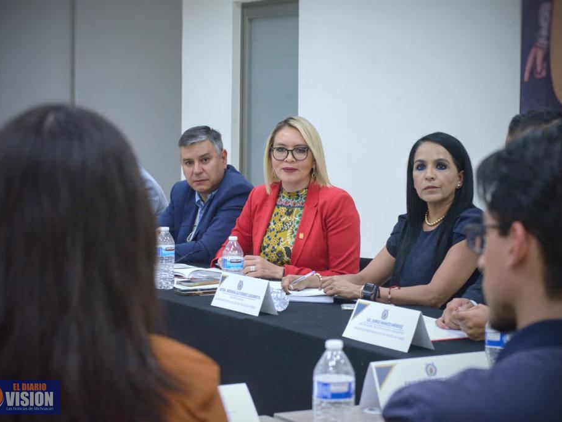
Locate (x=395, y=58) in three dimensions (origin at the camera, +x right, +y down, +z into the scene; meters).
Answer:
(0.78, -1.03, 4.72)

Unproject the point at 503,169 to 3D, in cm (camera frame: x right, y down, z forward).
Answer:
(32, -6, 100)

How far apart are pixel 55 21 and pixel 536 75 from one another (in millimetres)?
3988

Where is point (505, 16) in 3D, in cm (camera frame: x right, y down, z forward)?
(136, -117, 420)

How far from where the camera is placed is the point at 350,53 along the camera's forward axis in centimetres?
498

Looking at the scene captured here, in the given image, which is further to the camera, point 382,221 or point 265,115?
point 265,115

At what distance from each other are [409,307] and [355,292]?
0.21m

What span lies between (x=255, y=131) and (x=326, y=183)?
8.32 feet

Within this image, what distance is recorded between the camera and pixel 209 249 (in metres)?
3.83

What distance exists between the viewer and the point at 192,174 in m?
3.99

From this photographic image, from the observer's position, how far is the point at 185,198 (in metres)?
4.19

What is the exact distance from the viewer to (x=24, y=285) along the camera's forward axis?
760 mm

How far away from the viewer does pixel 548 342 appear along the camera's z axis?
90 centimetres

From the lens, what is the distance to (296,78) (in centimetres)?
552

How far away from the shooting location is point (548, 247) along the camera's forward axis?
3.15 ft

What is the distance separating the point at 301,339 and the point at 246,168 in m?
3.88

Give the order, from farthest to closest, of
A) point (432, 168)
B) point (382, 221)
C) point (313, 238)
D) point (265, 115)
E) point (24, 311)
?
1. point (265, 115)
2. point (382, 221)
3. point (313, 238)
4. point (432, 168)
5. point (24, 311)

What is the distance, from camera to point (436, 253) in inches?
106

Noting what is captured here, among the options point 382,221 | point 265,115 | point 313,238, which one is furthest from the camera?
point 265,115

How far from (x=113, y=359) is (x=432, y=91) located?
13.3 feet

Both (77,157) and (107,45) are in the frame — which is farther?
(107,45)

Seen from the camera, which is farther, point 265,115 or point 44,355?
point 265,115

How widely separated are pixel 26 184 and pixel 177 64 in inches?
224
